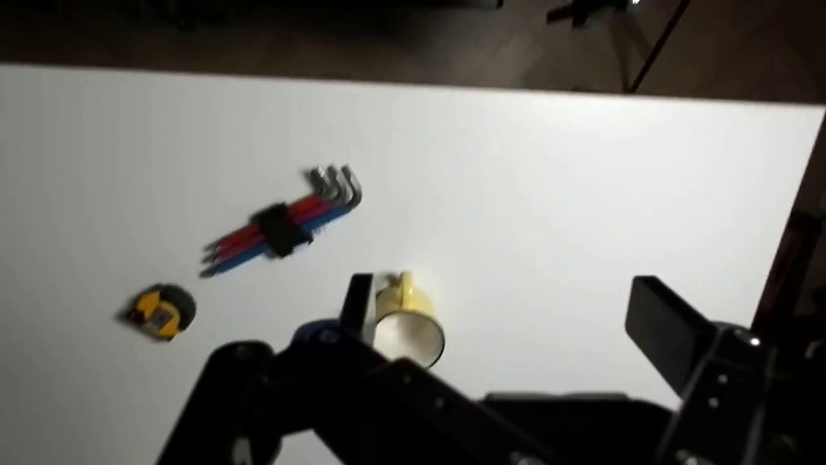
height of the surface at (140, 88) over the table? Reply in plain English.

Measured up from the table, the surface at (140, 88) is at 0.0 centimetres.

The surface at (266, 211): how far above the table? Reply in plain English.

Relative to the table, the height of the surface at (266, 211) is 2.0 centimetres.

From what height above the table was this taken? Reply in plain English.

The lens's height over the table is 58.2 centimetres.

